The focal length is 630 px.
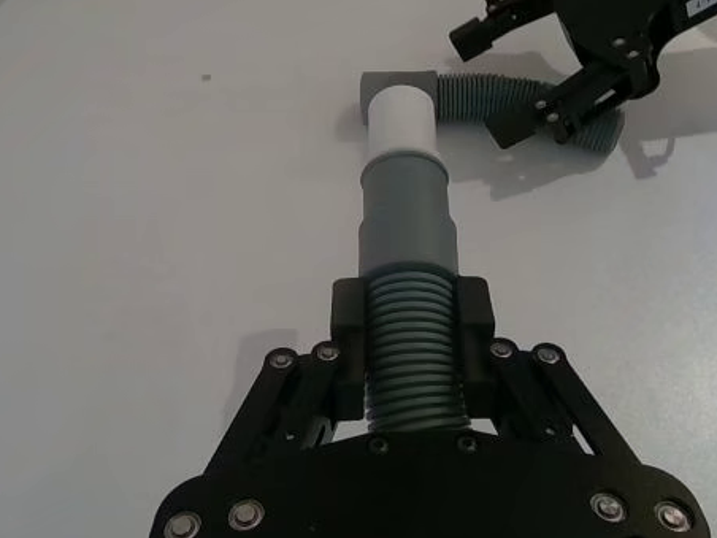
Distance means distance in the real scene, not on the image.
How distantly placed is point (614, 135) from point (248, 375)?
213mm

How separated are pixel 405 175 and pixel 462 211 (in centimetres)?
11.9

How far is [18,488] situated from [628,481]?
0.189 metres

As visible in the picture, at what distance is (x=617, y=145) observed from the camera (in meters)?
0.319

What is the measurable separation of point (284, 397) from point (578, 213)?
0.652 ft

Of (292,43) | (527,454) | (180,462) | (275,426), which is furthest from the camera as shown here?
(292,43)

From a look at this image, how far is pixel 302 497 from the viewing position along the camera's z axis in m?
0.105

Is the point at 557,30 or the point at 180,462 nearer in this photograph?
the point at 180,462

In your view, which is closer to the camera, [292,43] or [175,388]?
[175,388]

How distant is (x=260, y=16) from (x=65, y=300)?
0.679 ft

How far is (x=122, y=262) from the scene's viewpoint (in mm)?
259

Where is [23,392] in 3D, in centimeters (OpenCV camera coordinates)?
(-11.8, 4.3, 22.7)

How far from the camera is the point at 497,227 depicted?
28.1 centimetres

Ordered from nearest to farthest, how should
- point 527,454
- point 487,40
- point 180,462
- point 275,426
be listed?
point 527,454, point 275,426, point 180,462, point 487,40

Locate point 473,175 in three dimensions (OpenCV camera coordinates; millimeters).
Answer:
(56, -46, 299)

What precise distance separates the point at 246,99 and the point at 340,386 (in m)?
0.217

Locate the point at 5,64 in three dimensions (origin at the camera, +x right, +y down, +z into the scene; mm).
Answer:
(-184, -107, 326)

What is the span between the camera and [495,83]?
0.289 meters

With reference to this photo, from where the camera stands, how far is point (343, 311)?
0.156 metres

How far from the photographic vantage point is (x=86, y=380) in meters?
0.230

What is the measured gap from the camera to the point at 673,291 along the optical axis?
268mm

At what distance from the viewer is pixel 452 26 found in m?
0.372

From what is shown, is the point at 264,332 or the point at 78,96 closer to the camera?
the point at 264,332
